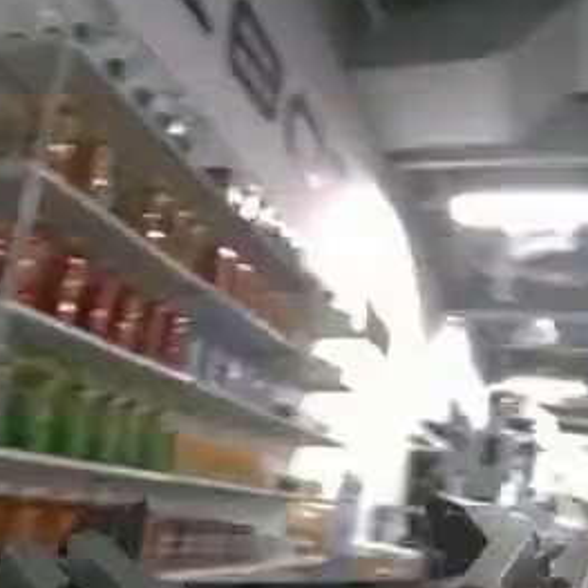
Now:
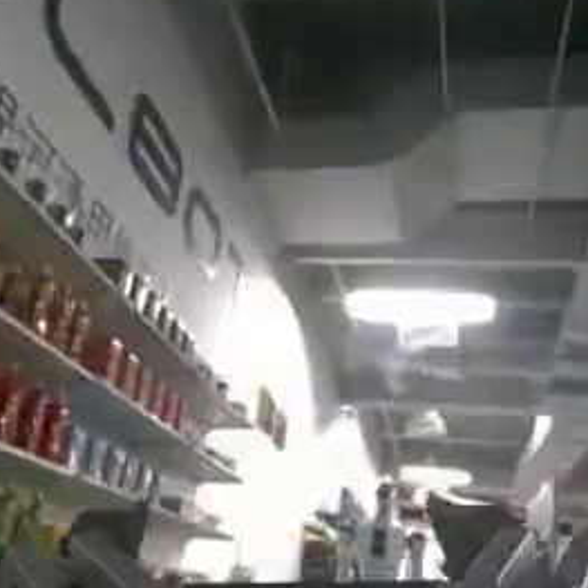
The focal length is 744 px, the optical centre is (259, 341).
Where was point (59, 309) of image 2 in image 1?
[170, 220]
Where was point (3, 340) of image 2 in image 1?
[120, 251]
